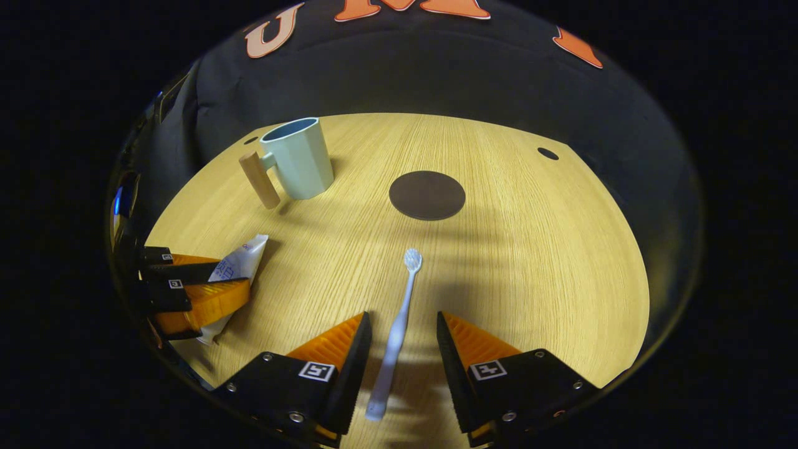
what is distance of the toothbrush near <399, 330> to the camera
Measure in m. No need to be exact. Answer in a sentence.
From the viewpoint of this photo, the toothbrush near <399, 330> is 0.13 meters away.
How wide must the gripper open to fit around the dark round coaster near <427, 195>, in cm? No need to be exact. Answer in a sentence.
To grasp the dark round coaster near <427, 195>, the gripper must open about 9 centimeters.
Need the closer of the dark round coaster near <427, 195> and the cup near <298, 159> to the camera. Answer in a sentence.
Measured from the camera, the closer of the dark round coaster near <427, 195> and the cup near <298, 159> is the cup.
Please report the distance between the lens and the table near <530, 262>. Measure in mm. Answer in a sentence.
The range from the camera to the table near <530, 262> is 169 millimeters.
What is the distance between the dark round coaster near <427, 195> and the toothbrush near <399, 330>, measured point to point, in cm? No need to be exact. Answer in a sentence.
Between the dark round coaster near <427, 195> and the toothbrush near <399, 330>, the distance is 17 centimeters.
